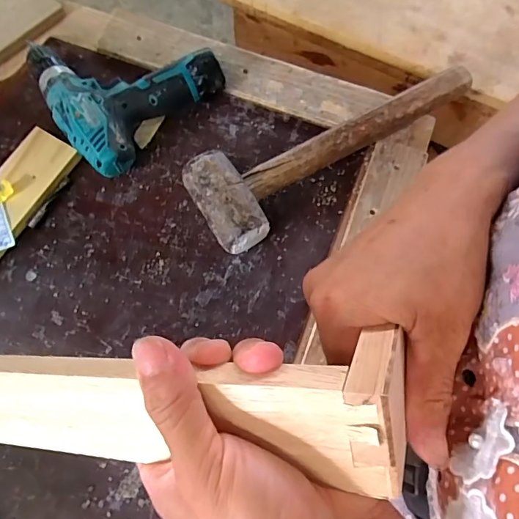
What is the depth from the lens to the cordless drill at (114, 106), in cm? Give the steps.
Edge pixels: (31, 73), (225, 78)
Actual size across the view ≈ 22.6 cm
Size in pixels = √((225 - 31)² + (78 - 73)²) = 194 px
Focal length ≈ 430 px
Depth = focal length × actual size / size in pixels = 430 × 22.6 / 194 = 50.1 cm
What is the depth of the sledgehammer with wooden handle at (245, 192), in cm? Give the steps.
Edge pixels: (212, 232), (462, 66)
Actual size across the view ≈ 33.4 cm
Size in pixels = √((462 - 212)² + (232 - 66)²) = 300 px
Depth = focal length × actual size / size in pixels = 430 × 33.4 / 300 = 47.9 cm
